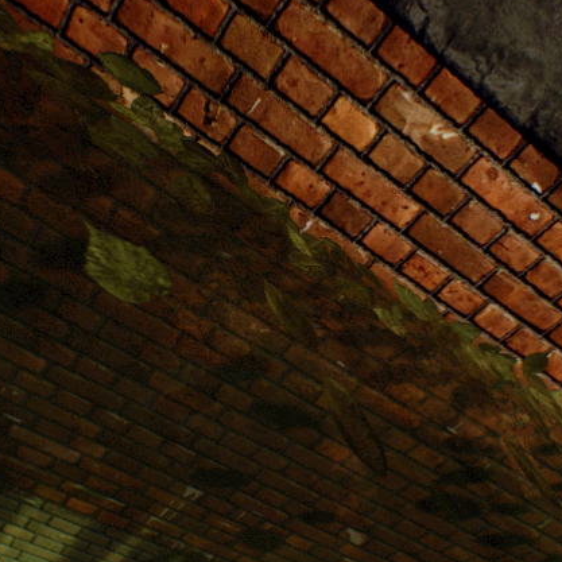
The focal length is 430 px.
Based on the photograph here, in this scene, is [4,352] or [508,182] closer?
[508,182]

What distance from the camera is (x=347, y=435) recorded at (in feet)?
2.10

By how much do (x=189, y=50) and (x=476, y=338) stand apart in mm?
1238

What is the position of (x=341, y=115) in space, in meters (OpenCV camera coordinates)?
(0.15, -0.42, 1.08)

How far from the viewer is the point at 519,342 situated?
1.51 metres

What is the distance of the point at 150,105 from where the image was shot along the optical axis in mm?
1037

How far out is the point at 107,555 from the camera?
7.17ft

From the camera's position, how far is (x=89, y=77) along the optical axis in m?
0.99

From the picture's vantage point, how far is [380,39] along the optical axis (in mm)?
996

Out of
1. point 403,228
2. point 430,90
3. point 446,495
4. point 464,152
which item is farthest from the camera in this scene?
point 446,495

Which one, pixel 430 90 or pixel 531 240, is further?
pixel 531 240

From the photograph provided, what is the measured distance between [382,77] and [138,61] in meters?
0.60

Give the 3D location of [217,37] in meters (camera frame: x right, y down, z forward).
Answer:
(-0.15, -0.58, 0.97)

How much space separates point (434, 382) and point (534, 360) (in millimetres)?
321

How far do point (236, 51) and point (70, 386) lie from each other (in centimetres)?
129

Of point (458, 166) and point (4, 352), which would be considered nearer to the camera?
point (458, 166)

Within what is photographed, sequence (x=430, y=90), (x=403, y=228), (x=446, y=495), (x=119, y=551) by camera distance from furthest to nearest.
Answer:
(x=119, y=551), (x=446, y=495), (x=403, y=228), (x=430, y=90)

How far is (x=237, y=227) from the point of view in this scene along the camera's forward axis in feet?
4.07

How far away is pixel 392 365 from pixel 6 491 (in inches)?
69.8

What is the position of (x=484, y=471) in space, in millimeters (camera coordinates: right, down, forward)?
(802, 751, 1867)

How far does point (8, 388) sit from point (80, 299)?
0.54 metres

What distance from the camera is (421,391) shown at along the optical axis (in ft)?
5.31

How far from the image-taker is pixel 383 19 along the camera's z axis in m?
0.97
